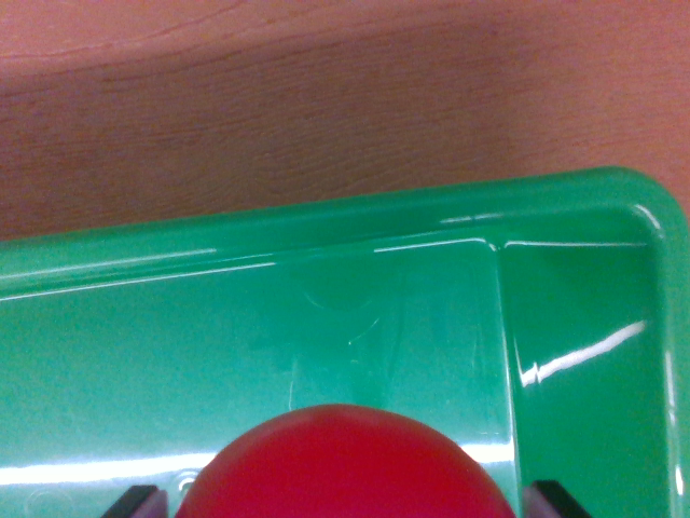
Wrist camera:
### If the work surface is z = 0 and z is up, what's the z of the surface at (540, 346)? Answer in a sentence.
It's 37 millimeters up.

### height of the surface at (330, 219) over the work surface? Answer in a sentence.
Its height is 129 millimeters.

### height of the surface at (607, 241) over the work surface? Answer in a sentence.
Its height is 105 millimeters.

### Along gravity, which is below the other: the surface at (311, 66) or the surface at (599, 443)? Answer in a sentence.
It's the surface at (311, 66).

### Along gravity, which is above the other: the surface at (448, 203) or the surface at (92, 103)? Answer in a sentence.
The surface at (448, 203) is higher.

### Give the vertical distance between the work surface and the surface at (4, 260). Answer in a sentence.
It's 130 millimeters up.

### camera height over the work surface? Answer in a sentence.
It's 323 millimeters up.

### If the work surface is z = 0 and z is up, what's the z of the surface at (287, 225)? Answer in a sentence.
It's 129 millimeters up.

